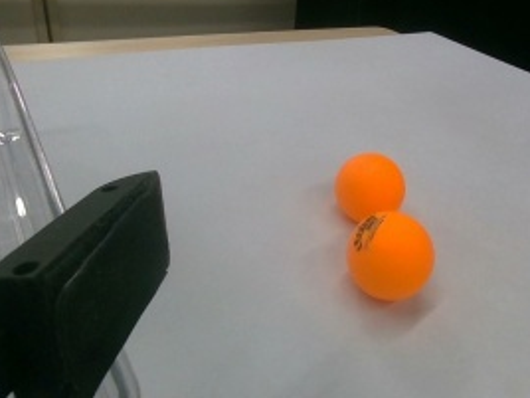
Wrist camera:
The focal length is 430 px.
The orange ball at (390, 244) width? approximately 3.7 cm
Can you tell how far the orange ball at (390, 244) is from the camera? approximately 18.1 cm
